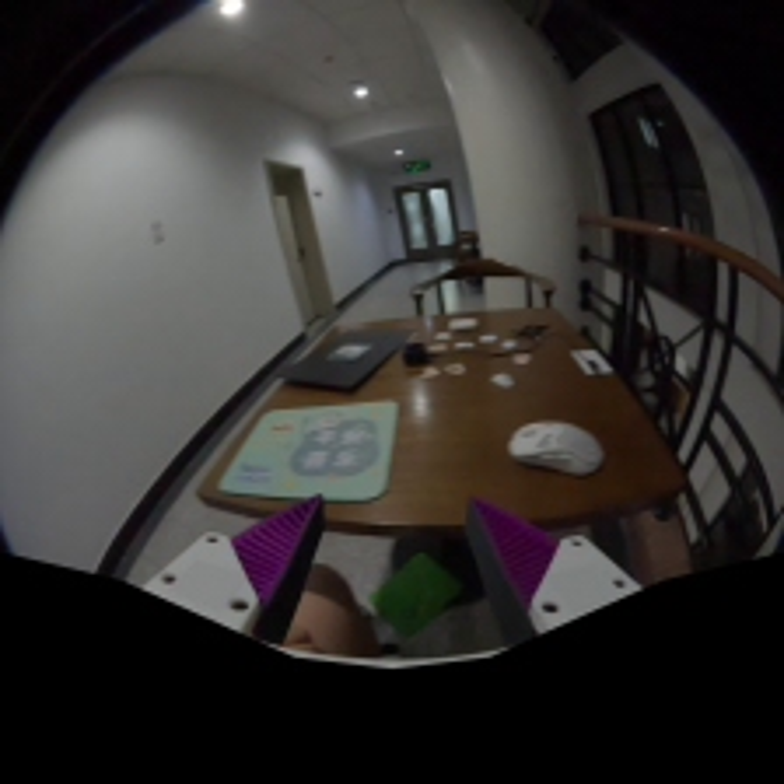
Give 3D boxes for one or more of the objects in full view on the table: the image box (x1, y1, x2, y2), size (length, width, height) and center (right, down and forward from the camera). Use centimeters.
1. white computer mouse: [508, 424, 606, 476]; [12.8, 5.1, 3.9]; [20.5, 7.3, 33.3] cm

